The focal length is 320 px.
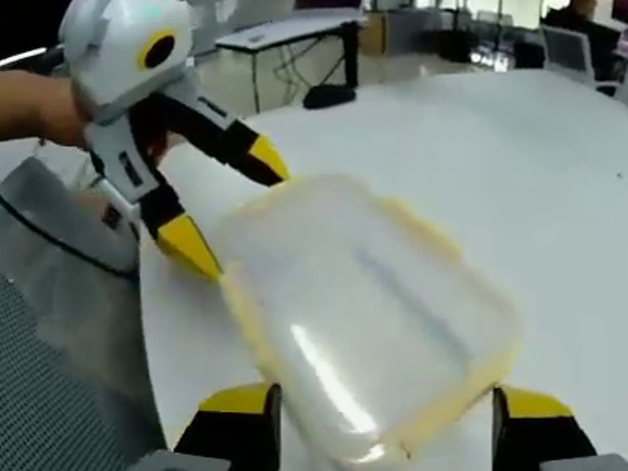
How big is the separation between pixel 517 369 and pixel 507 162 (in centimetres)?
27.4

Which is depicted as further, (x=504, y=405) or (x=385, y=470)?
(x=385, y=470)

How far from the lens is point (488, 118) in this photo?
44.2cm

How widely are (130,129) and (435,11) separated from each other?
5228 mm

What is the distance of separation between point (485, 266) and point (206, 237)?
0.26m

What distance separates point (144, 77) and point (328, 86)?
453 mm

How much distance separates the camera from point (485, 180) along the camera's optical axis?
31.1cm

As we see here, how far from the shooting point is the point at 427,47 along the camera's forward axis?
405.5cm

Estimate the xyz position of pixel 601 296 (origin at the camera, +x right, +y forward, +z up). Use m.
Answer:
(0.226, 0.175, -0.048)

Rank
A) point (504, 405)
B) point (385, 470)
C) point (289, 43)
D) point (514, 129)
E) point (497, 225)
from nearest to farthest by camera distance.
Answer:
point (504, 405) → point (385, 470) → point (497, 225) → point (514, 129) → point (289, 43)

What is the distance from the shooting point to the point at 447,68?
3.45 m

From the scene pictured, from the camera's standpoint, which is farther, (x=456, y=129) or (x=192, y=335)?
(x=456, y=129)

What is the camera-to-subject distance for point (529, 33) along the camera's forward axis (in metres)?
3.18

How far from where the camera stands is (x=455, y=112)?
0.47 m

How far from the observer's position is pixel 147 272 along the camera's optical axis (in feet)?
0.95

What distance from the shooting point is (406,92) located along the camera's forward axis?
568 millimetres

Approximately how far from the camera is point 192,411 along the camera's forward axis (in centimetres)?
18.0

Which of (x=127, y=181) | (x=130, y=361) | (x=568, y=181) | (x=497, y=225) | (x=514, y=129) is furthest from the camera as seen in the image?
(x=514, y=129)

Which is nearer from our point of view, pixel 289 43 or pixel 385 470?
pixel 385 470

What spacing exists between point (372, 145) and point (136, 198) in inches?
12.15

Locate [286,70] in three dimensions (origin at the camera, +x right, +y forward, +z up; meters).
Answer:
(-0.112, 0.948, 0.536)

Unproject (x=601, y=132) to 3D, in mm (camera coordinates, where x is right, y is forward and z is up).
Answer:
(525, 396, 210)

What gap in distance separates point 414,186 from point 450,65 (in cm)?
427.7
